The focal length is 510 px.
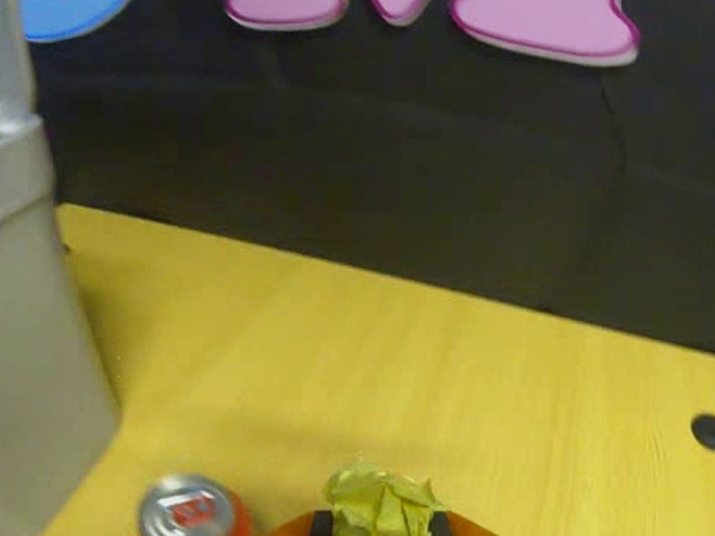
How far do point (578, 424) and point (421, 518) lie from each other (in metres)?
0.342

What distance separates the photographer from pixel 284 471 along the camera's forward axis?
34.7cm

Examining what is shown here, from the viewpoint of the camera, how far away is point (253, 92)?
470 millimetres

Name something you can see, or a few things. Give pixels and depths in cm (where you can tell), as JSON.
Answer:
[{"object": "table", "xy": [539, 410], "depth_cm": 42.1}, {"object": "pop can", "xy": [190, 521]}, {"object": "crumpled paper", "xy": [380, 527], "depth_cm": 12.7}]

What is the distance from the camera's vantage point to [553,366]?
472mm

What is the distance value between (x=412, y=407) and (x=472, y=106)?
0.311 m

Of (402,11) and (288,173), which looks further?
(288,173)

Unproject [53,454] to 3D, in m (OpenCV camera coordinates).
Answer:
(-0.222, 0.146, 0.284)

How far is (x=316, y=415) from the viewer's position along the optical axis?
1.326 feet

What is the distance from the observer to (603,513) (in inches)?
12.62

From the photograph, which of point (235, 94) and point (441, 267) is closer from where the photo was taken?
point (235, 94)

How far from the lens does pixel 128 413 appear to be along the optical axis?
0.386 m

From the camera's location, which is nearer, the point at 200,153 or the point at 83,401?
the point at 83,401

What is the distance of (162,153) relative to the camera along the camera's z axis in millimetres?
565

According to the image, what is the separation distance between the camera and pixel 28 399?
257 mm

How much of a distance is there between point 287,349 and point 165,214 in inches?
12.41

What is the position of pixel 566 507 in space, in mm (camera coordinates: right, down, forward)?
(169, 214, 328)

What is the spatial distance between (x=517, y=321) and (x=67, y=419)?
18.10 inches
